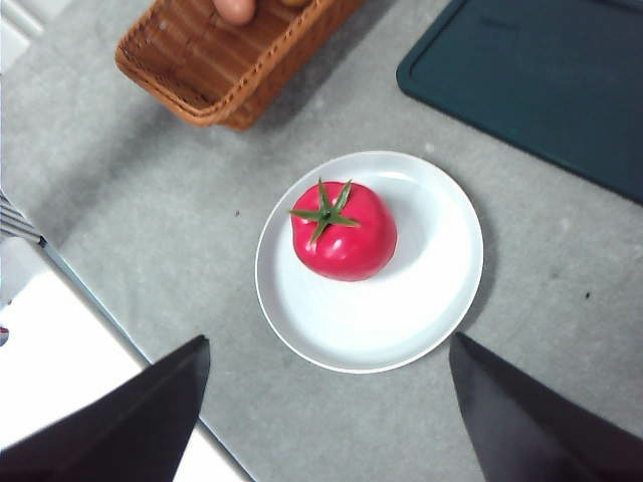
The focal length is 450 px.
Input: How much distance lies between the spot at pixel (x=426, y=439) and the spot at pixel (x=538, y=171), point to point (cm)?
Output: approx. 21.8 centimetres
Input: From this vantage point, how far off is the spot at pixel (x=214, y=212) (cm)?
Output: approx. 44.5 centimetres
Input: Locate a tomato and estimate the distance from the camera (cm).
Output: (x=344, y=231), 32.4 centimetres
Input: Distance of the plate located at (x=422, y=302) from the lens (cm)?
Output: approx. 34.4 centimetres
